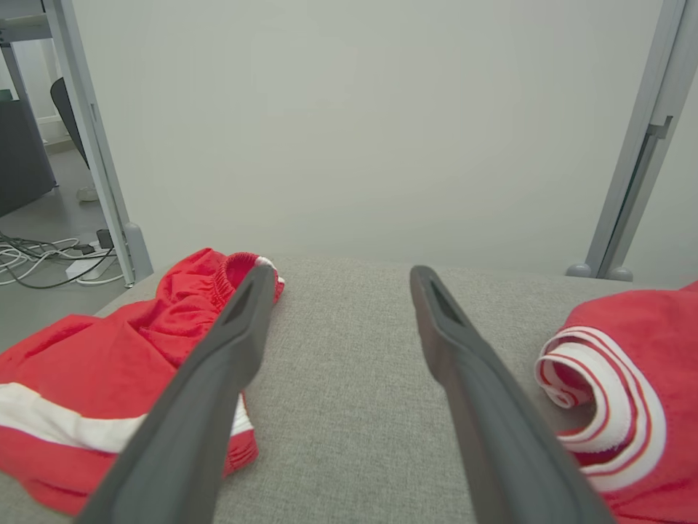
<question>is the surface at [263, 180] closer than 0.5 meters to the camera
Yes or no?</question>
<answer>no</answer>
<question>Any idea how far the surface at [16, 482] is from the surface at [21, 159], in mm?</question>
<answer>Close to 2030 millimeters.</answer>
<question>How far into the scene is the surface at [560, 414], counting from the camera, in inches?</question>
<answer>Depth: 8.6 inches.</answer>
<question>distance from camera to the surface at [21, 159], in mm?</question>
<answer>It's 1604 millimeters away.</answer>
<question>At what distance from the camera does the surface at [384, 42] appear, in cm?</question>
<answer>The camera is 55.2 centimeters from the surface at [384, 42].</answer>
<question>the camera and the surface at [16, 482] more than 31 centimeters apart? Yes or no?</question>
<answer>no</answer>
